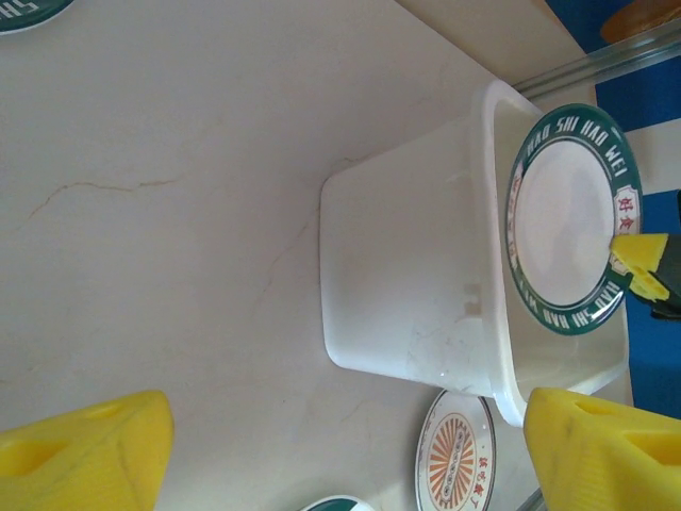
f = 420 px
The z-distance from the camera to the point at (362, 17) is 475 mm.
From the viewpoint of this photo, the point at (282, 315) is 350 mm away.
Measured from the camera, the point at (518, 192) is 305 mm away.
